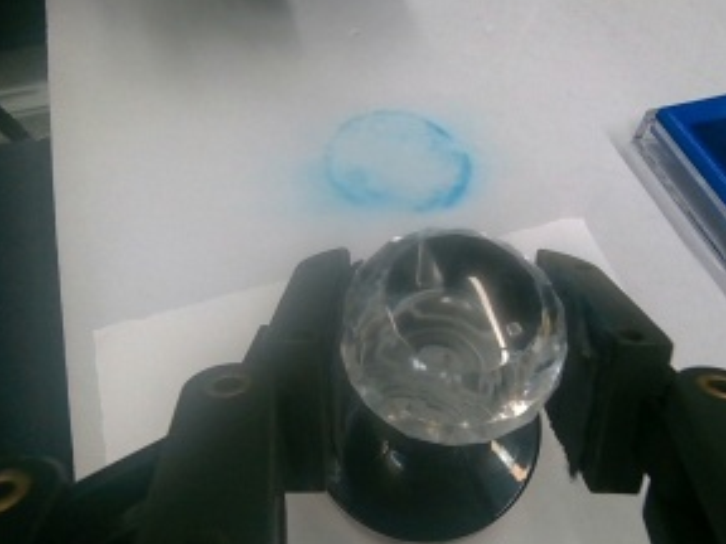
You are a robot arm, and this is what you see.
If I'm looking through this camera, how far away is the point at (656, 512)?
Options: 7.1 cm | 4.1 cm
7.1 cm
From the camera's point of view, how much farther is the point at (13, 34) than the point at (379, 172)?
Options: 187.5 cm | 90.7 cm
90.7 cm
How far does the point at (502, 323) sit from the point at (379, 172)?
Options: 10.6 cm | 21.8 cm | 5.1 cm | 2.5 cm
10.6 cm
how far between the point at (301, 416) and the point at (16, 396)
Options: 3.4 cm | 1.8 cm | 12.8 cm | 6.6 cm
12.8 cm
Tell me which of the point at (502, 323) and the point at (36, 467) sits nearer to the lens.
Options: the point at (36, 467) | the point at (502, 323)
the point at (36, 467)
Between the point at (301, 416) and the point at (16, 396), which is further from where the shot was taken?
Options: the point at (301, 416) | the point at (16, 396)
the point at (16, 396)
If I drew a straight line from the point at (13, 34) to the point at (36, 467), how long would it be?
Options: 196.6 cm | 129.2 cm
129.2 cm
